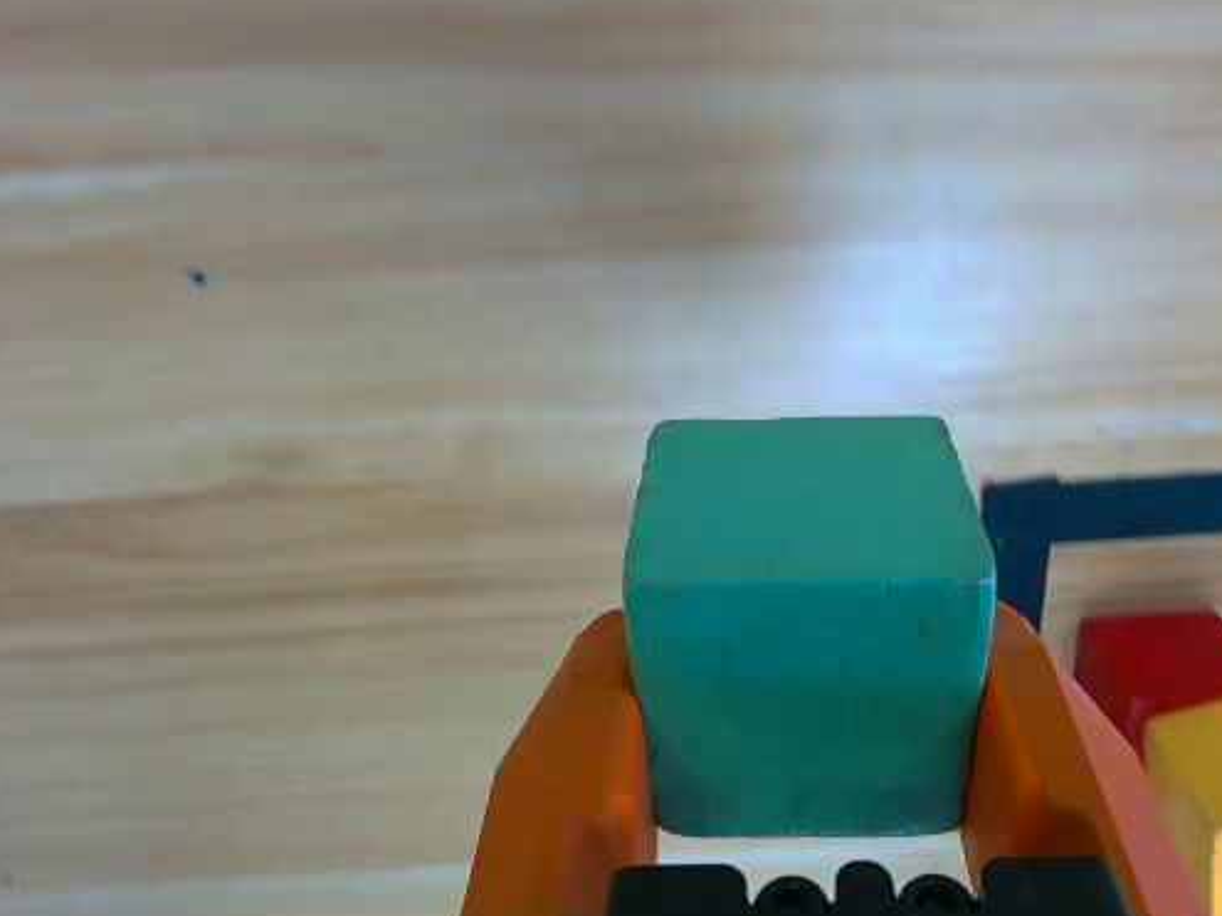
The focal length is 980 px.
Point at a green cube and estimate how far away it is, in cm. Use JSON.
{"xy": [808, 559], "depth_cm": 10.5}
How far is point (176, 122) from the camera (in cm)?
20.7
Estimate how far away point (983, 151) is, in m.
0.216
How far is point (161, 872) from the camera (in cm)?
31.9
